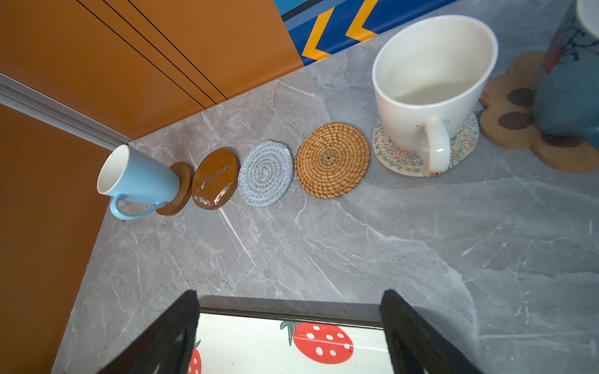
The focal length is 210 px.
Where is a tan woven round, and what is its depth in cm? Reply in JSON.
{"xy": [333, 153], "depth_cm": 29.4}
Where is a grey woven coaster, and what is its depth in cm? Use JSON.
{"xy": [267, 168], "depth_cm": 34.0}
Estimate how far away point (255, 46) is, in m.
0.389
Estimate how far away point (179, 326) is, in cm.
7.9
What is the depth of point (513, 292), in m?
0.177
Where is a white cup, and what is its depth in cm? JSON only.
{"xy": [435, 61], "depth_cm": 19.4}
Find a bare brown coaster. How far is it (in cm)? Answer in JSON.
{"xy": [215, 179], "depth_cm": 37.9}
